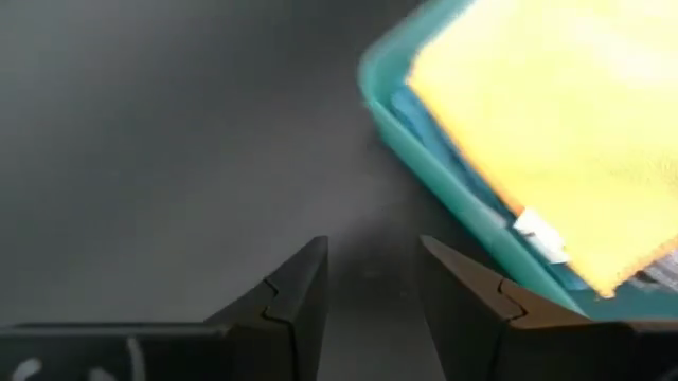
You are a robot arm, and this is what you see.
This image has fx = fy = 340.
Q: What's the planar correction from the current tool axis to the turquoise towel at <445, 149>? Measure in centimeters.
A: 3.8 right, then 2.0 up
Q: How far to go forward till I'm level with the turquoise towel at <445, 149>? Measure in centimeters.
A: 6.2
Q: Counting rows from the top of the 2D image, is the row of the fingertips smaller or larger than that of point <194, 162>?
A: larger
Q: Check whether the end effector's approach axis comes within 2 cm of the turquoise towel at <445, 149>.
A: no
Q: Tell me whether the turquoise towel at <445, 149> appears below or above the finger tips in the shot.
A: above
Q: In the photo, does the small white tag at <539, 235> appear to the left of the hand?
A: no
